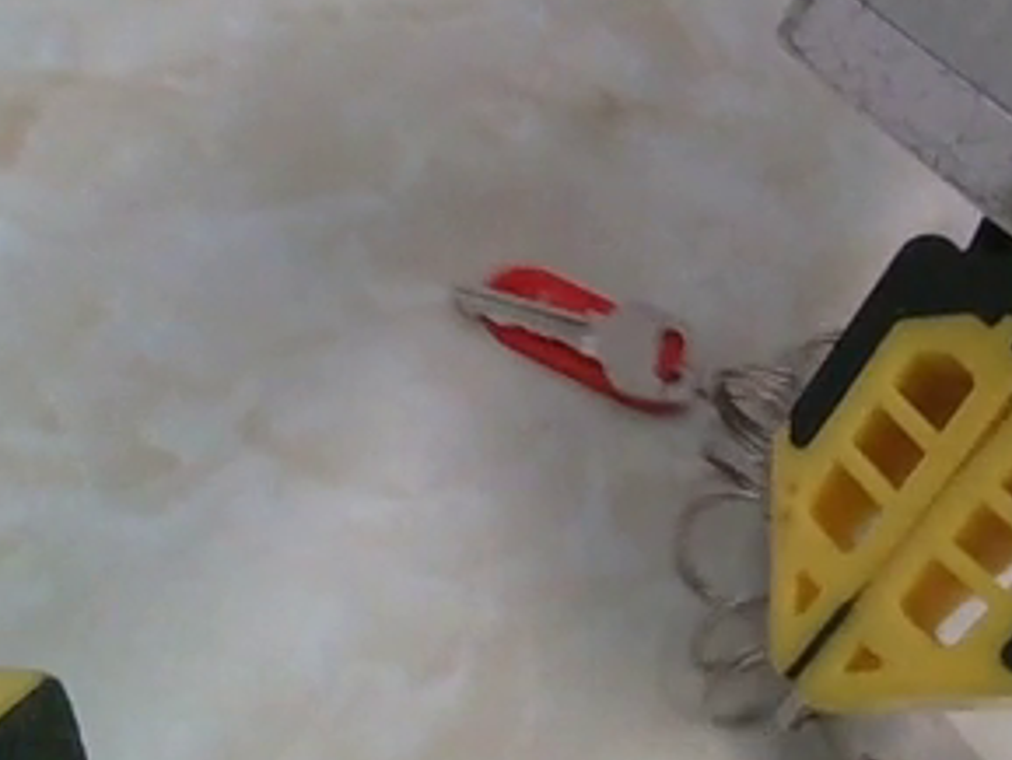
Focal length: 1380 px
the small red-headed key at (607, 344) measured length (mm) = 47
